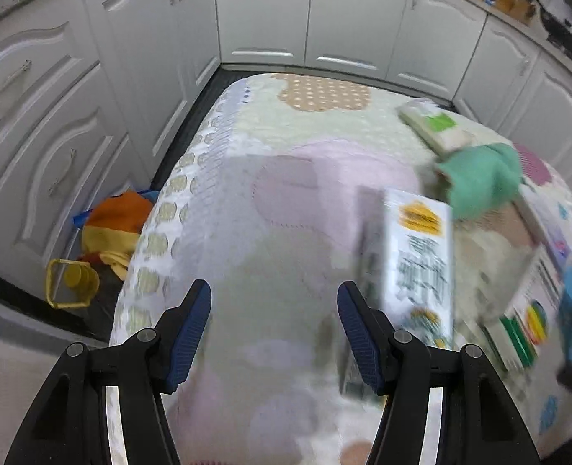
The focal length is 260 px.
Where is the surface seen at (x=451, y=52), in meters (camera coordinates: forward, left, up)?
(0.920, -0.914, 0.950)

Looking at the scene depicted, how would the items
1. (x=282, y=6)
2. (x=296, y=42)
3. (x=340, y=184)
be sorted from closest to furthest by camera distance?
(x=340, y=184) < (x=282, y=6) < (x=296, y=42)

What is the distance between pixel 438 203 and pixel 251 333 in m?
0.135

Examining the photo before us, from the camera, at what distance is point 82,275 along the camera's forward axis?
0.297 metres

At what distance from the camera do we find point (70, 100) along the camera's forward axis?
312mm

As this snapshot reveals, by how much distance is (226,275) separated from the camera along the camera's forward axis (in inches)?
5.84

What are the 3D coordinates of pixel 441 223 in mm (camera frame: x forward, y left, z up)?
(132, -92, 5)

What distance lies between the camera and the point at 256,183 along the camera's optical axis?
0.603 ft

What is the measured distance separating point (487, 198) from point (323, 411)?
188 millimetres

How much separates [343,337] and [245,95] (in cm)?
23.5

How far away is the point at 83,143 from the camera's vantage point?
15.10 inches

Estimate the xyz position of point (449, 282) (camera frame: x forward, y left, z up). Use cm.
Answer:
(11.4, -8.6, -2.7)

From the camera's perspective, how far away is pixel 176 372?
0.220 ft

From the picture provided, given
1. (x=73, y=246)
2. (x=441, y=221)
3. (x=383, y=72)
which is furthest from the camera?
(x=383, y=72)

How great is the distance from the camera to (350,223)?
0.567 feet

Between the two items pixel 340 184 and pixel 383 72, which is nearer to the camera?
pixel 340 184

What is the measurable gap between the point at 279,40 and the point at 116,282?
4.253ft

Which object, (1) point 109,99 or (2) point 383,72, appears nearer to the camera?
(1) point 109,99

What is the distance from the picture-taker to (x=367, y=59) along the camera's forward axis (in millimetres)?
1097

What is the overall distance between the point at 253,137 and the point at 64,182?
1.376ft

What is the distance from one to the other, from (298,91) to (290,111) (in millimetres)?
39

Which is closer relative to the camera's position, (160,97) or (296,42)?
(160,97)

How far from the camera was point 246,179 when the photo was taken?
185 millimetres
